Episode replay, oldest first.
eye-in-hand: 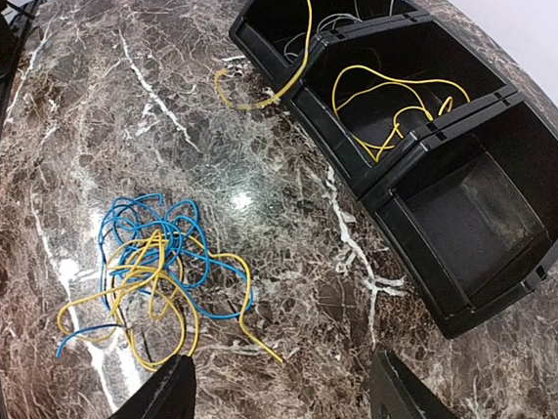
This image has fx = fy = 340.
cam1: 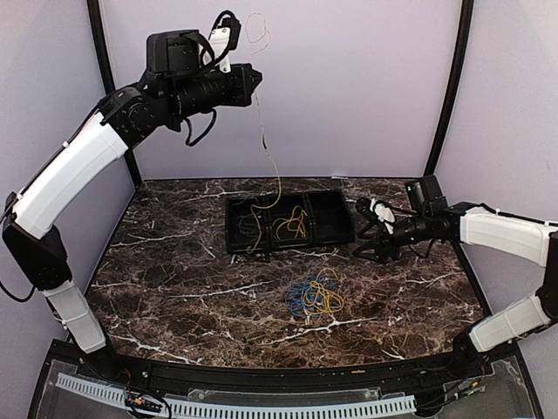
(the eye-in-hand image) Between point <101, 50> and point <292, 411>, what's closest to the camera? Point <292, 411>
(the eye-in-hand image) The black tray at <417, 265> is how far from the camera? 21.0cm
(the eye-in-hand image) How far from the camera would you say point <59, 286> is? 23.7cm
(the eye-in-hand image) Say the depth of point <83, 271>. 24.4cm
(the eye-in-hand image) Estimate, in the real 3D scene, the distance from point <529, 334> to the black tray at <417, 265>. 13.8cm
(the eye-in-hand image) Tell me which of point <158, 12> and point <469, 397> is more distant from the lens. Point <158, 12>
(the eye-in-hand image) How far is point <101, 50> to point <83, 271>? 30.7cm
